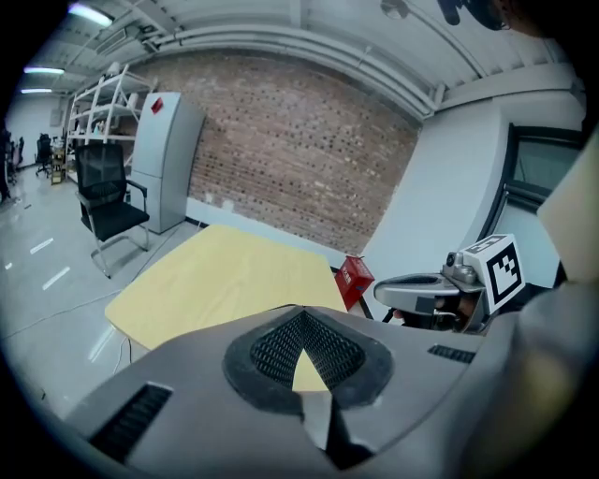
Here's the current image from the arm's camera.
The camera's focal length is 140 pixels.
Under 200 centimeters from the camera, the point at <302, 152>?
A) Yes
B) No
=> A) Yes
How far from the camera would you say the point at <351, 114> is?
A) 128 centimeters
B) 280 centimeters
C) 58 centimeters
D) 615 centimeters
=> A) 128 centimeters
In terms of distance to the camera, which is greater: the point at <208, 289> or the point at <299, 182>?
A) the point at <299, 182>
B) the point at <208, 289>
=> A) the point at <299, 182>
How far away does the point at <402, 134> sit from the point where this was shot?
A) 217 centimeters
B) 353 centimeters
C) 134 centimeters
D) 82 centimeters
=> C) 134 centimeters
